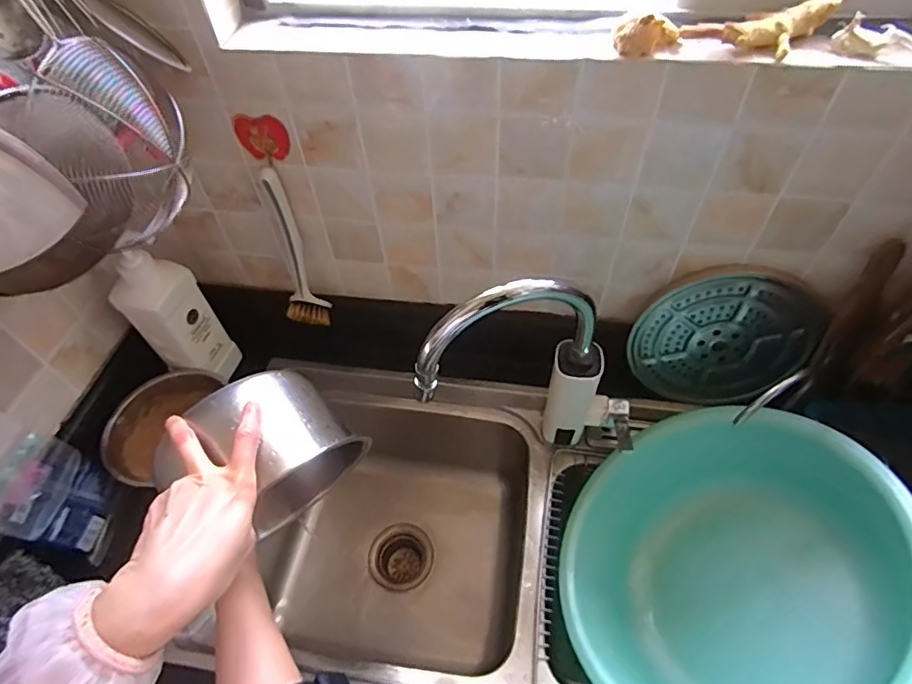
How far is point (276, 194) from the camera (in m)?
0.657
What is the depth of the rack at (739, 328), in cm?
69.1
